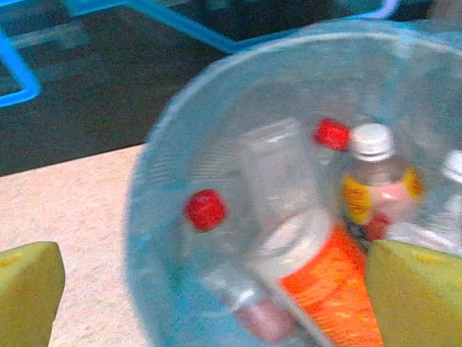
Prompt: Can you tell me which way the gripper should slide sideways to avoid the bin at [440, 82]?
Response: left

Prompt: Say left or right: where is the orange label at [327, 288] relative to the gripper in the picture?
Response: right

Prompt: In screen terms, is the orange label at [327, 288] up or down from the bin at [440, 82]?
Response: down

